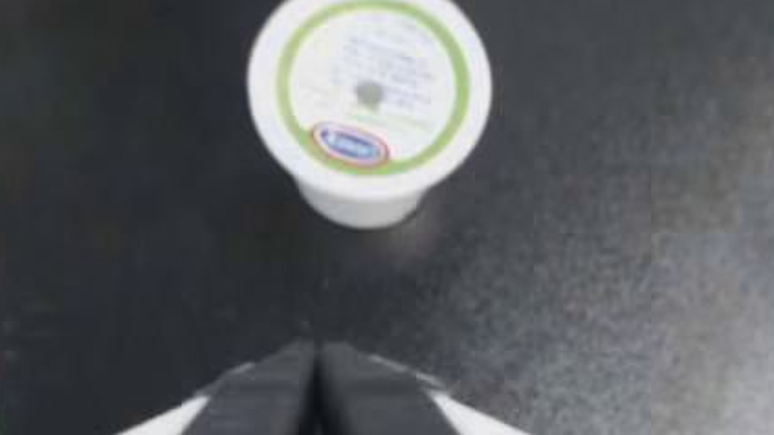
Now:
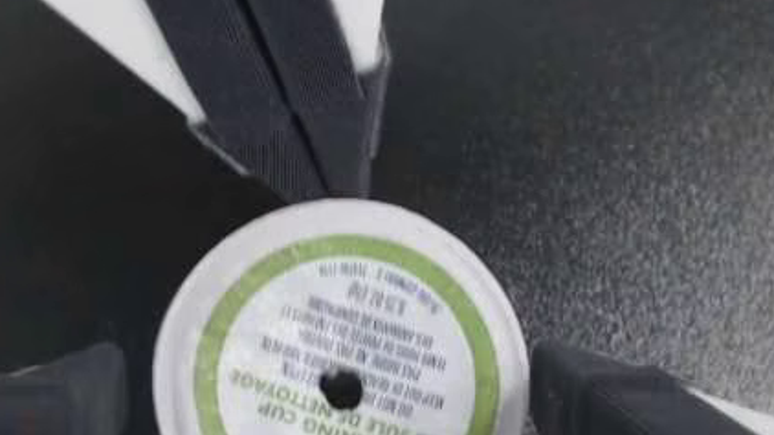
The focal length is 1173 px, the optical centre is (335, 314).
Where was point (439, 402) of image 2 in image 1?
[430, 101]
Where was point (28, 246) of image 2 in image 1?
[147, 31]
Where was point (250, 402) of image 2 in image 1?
[310, 99]
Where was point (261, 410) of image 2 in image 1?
[317, 104]
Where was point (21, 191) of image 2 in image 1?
out of view
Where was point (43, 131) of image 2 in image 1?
out of view
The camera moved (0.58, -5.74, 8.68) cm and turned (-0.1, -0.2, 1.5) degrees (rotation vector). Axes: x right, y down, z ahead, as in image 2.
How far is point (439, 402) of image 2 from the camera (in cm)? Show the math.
Match in image 1: (430, 101)
Lens distortion: small
Without the rotation = (430, 101) rotated by (0.1, 0.2, -1.5) degrees = (429, 96)
Disparity in y = 96 - 402 = -306 px
Pixels from centre = 96 - 314 = -218 px
Depth = (focal length × move down - pixels from centre × move ahead) / disparity = (1173 × (-5.74) - (-218) × 8.68) / (-306) = (-6733.02 - (-1892.24)) / (-306) = -4840.78 / (-306) = 15.8 cm
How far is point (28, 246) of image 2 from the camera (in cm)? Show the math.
Match in image 1: (147, 31)
Lens distortion: small
Without the rotation = (147, 31) rotated by (0.1, 0.2, -1.5) degrees = (144, 34)
Disparity in y = 34 - 246 = -212 px
Pixels from centre = 34 - 314 = -280 px
Depth = (focal length × move down - pixels from centre × move ahead) / disparity = (1173 × (-5.74) - (-280) × 8.68) / (-212) = (-6733.02 - (-2430.4)) / (-212) = -4302.62 / (-212) = 20.3 cm
